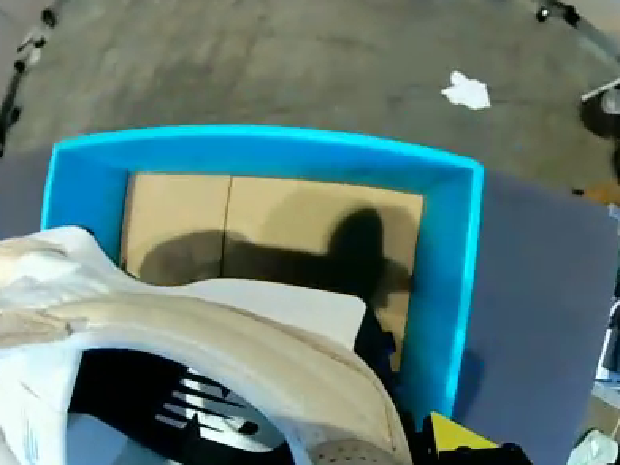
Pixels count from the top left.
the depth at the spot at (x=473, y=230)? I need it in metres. The depth is 0.213 m.
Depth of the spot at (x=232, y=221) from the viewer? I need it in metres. Estimated at 0.361 m.
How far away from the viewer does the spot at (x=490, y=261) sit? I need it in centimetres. 34.7 cm, roughly.
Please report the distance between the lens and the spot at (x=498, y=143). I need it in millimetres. The spot at (x=498, y=143) sits about 1111 mm away.
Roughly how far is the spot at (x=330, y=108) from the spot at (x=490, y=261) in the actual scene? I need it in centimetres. Looks like 94.5 cm.
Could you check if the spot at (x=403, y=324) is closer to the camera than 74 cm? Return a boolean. true
